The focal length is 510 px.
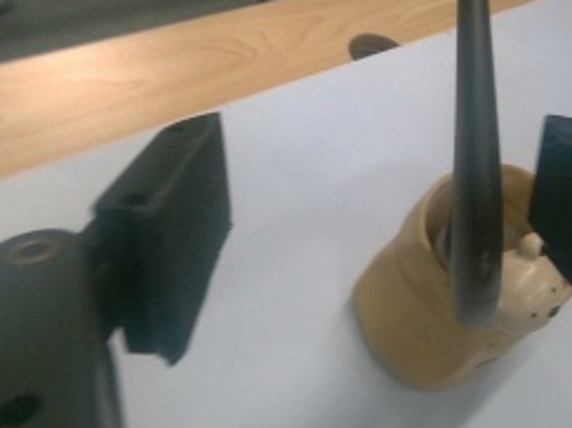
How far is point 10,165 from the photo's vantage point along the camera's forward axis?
29.0 cm

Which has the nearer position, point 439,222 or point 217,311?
point 439,222

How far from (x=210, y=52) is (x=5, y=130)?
0.445 ft

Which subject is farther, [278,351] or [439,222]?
[278,351]

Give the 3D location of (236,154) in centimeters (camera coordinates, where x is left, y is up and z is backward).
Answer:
(2.7, 3.4, -29.1)

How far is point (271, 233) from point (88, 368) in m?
0.209

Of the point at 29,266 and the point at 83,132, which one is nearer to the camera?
the point at 29,266

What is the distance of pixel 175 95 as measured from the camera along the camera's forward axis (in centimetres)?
33.5

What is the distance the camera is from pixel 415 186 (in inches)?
11.74

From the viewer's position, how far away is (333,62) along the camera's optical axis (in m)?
0.378

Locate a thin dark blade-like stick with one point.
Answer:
(474,139)

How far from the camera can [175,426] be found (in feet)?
0.696

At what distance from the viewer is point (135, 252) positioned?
0.261ft

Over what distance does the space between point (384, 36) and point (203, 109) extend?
0.556 ft

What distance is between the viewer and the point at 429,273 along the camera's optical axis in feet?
0.596

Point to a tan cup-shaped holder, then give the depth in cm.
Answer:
(413, 330), 20.1 cm

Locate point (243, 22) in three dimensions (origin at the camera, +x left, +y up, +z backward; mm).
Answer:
(31, 144, -385)

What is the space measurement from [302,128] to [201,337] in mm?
140

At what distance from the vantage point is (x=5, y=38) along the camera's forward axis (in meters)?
1.200
